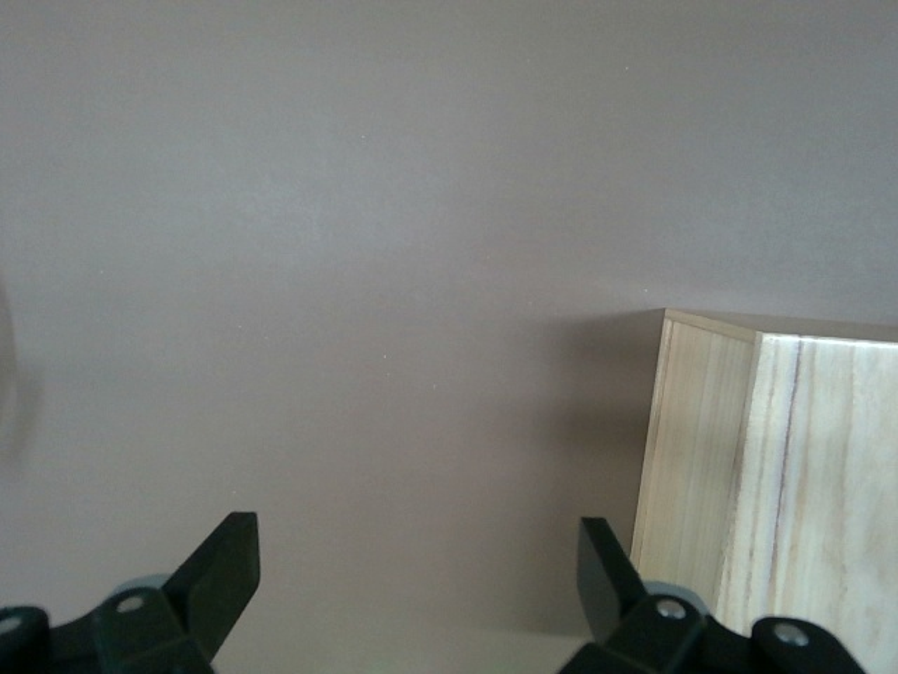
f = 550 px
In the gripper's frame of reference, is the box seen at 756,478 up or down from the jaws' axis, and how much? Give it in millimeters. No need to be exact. 60 down
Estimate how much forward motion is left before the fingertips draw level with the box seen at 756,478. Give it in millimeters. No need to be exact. 237
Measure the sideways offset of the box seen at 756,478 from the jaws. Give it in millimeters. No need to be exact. 238 right
